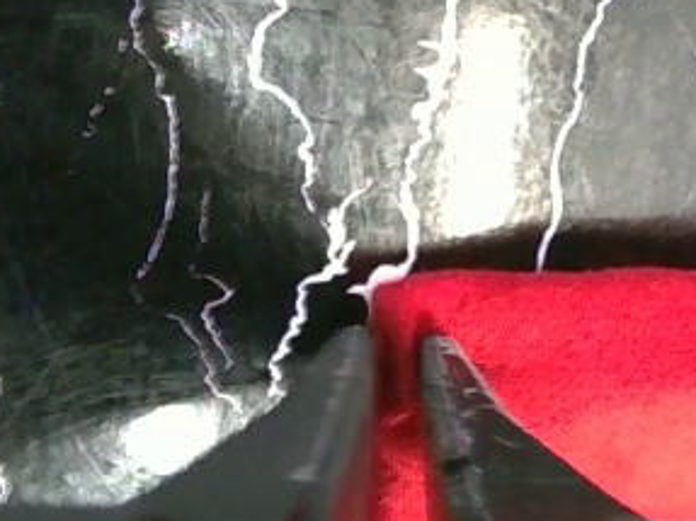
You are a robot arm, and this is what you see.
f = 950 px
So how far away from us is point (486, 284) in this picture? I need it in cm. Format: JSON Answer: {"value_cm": 15.1}
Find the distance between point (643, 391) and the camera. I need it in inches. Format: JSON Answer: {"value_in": 6.1}
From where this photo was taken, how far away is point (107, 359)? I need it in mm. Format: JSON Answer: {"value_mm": 136}
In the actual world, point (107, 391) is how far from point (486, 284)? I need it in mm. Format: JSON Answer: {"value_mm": 60}
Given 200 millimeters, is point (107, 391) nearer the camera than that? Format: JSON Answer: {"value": true}
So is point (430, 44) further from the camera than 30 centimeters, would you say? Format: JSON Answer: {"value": false}
